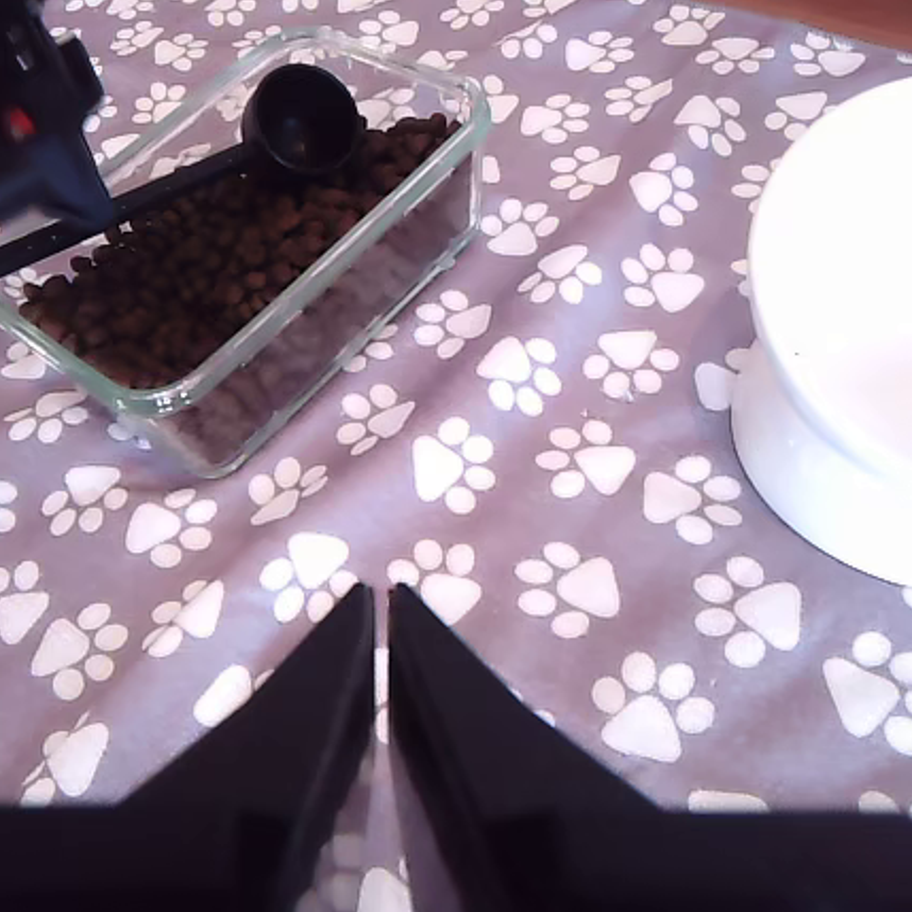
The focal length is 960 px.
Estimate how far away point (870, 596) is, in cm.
28.7
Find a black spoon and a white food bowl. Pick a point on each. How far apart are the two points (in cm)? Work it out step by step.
Black spoon: at (300, 117), depth: about 39.3 cm
White food bowl: at (883, 394), depth: about 27.6 cm
Gap in the image plane: about 20.9 cm
Depth gap = 39.3 - 27.6 = 11.7 cm
Straight-line distance = sqrt(gap in the image plane^2 + depth gap^2) = sqrt(20.9^2 + 11.7^2) = 24.0 cm
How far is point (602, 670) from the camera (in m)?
0.288
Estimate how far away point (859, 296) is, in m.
0.292
